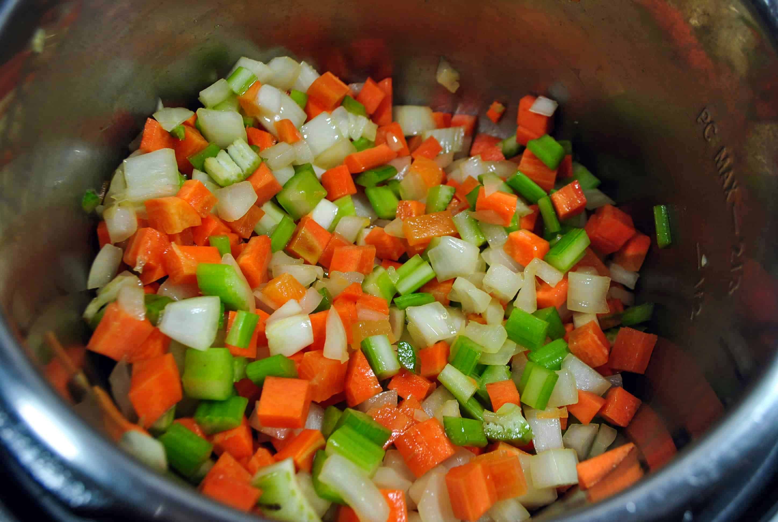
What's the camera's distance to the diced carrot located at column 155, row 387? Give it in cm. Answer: 21.9 cm.
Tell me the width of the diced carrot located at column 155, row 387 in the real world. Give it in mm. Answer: 15 mm.
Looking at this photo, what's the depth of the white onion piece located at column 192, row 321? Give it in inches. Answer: 9.1 in.
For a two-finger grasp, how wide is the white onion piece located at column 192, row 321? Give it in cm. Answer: 1.5 cm.
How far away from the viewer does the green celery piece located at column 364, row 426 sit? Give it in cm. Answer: 23.4 cm.
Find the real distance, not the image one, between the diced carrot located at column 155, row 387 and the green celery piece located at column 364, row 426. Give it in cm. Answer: 6.2 cm.
